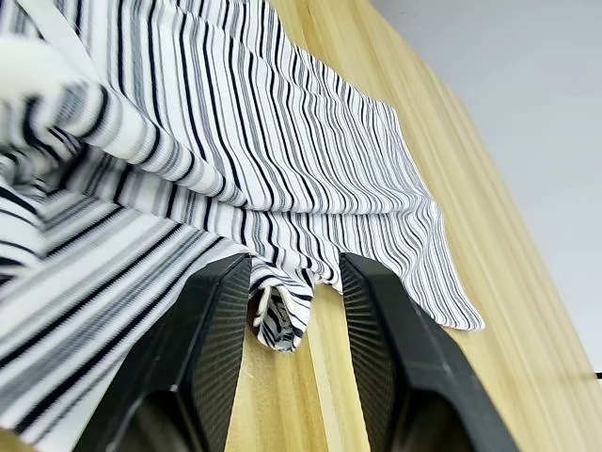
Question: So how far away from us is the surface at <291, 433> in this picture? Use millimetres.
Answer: roughly 135 mm

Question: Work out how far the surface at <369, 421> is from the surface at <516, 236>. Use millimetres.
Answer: roughly 684 mm

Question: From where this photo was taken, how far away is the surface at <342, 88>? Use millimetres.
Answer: roughly 327 mm

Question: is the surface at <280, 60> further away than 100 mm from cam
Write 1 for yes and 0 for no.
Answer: 1

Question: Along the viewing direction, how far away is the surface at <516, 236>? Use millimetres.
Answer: roughly 594 mm

